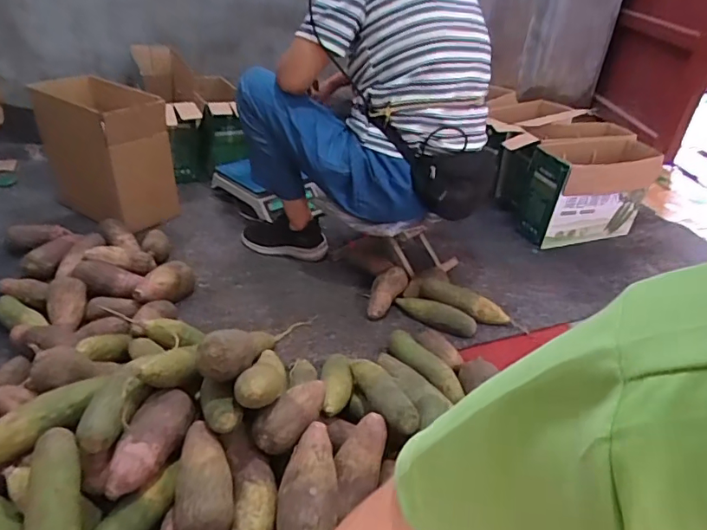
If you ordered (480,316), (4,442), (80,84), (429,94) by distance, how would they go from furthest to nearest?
(80,84)
(480,316)
(429,94)
(4,442)

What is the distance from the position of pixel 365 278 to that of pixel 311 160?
0.337 meters

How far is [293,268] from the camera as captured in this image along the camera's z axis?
1337 millimetres

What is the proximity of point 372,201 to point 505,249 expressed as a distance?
579 mm

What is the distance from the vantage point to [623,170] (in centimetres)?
145.8

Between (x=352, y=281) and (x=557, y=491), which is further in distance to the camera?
(x=352, y=281)

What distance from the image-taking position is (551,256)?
58.70 inches

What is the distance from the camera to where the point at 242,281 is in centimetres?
126.9

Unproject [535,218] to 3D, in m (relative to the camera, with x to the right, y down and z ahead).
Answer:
(0.570, -0.145, 1.576)

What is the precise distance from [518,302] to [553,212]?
0.344 m

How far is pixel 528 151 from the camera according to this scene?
1.519 m

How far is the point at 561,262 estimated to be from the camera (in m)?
1.461

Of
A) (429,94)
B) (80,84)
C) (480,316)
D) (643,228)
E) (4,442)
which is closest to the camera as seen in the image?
(4,442)

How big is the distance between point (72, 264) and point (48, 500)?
75.2 cm

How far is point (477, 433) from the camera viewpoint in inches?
9.26

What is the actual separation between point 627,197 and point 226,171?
123.3cm

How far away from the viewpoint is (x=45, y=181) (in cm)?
166.9

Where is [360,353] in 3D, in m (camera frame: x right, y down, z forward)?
(0.016, 0.193, 1.090)

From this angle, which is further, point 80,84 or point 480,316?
point 80,84

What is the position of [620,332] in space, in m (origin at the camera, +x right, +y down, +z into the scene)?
(0.099, 0.025, 0.187)

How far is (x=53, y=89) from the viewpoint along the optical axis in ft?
4.771

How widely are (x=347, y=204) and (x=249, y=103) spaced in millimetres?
339

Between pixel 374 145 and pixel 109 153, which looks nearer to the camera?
pixel 374 145
